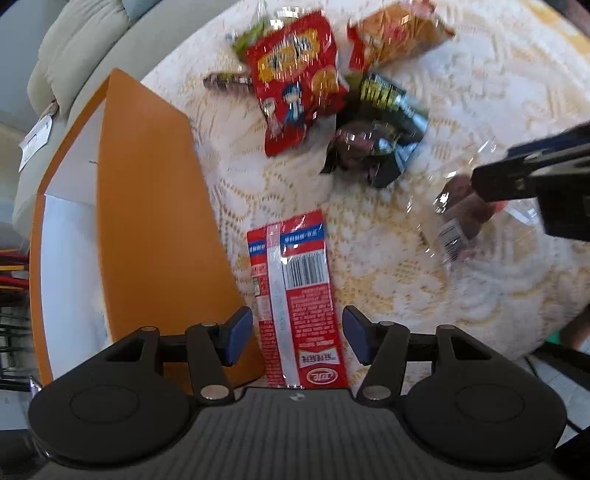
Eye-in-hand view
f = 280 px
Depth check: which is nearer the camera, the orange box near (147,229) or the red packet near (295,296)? orange box
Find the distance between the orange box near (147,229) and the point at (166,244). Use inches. 0.7
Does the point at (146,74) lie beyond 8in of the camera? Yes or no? yes
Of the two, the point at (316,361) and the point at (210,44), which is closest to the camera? point at (316,361)
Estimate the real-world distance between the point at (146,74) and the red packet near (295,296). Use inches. 20.6
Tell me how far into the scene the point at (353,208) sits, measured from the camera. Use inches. 7.5
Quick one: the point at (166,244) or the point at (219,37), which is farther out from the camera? point at (219,37)
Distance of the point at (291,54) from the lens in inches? 7.5
